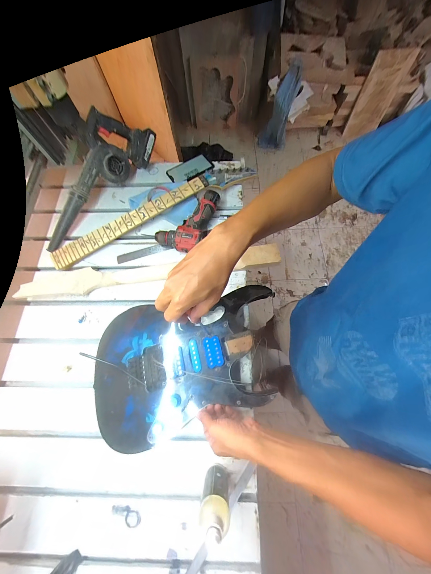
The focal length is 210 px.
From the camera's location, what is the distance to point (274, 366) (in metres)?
1.233

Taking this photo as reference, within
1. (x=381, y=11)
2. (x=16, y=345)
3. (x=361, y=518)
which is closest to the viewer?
(x=361, y=518)

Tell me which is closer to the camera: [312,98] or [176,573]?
[176,573]

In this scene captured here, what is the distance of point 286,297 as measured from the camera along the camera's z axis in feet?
4.481

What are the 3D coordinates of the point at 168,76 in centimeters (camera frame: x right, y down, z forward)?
(-34.5, -155.2, 151.7)

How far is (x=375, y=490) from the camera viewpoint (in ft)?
0.850

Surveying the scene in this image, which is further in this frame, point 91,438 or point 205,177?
point 205,177

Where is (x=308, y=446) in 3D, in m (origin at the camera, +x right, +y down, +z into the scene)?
(0.144, 0.246, 0.318)

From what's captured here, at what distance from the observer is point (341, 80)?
1424 mm

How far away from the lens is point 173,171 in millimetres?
684

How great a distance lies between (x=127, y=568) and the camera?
39.3cm

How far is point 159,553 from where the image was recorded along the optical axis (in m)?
0.404

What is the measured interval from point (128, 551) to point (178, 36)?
94.97 inches

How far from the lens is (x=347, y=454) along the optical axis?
0.300m

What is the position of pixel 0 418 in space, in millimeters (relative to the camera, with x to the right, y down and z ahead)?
(-507, 311, 487)

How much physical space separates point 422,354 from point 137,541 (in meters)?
0.602

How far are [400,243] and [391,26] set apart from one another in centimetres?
238.6

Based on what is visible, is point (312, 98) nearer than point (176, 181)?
No

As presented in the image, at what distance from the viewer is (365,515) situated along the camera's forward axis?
251 millimetres

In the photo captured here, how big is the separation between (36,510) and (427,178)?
85.4 centimetres

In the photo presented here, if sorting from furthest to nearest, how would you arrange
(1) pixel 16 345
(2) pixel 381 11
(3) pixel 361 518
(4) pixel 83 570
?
(2) pixel 381 11 → (1) pixel 16 345 → (4) pixel 83 570 → (3) pixel 361 518

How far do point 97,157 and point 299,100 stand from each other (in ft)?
4.859

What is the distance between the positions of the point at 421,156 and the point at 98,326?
0.660m
